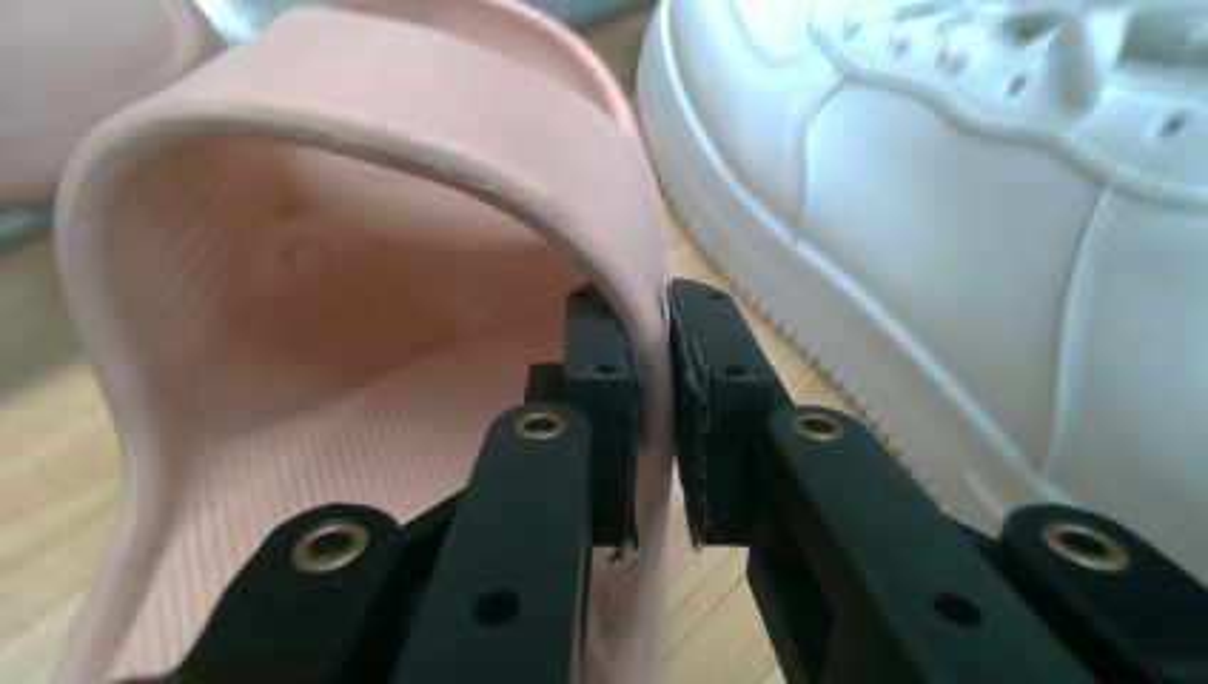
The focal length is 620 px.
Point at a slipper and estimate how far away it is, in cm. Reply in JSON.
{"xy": [340, 215], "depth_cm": 14.1}
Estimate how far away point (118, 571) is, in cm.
10.3
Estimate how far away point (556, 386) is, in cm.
9.4
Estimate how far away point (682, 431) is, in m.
0.093
